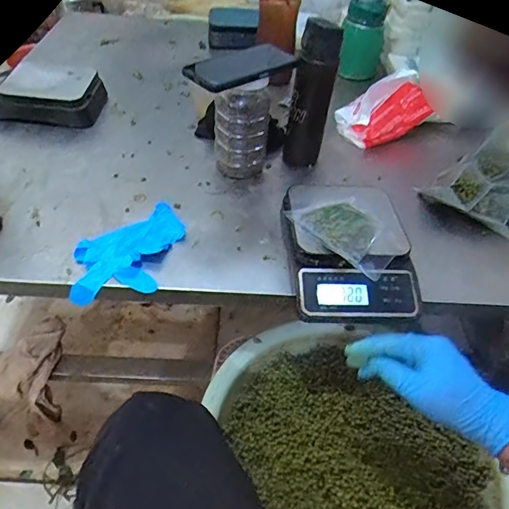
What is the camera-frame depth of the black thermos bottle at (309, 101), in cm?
72.8
